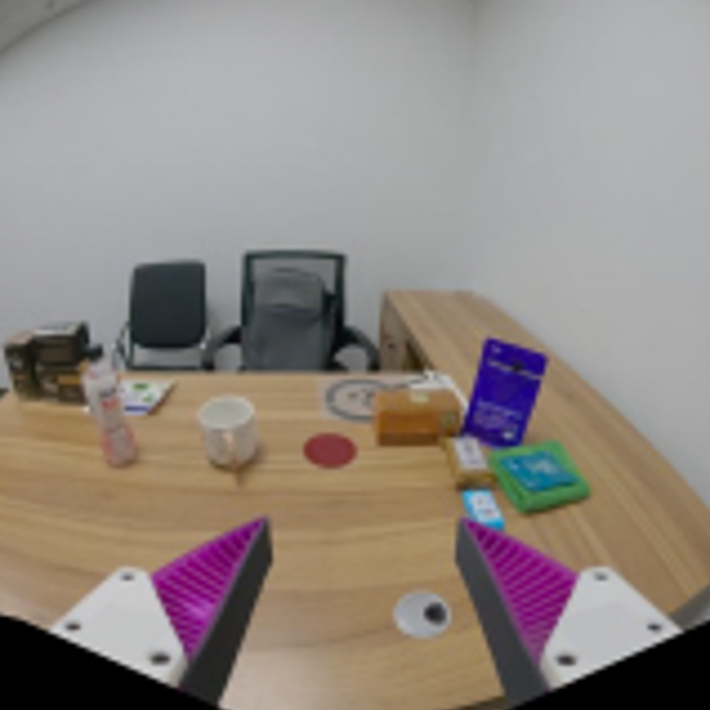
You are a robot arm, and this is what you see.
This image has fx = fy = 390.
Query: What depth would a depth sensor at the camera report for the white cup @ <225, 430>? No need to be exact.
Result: Approx. 549 millimetres
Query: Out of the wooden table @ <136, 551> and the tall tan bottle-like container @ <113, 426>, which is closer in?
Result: The wooden table
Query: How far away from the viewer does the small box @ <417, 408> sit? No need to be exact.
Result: Approx. 657 millimetres
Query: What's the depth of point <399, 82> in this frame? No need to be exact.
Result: Approx. 1567 millimetres
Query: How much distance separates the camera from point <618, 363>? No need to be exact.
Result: Approx. 888 millimetres
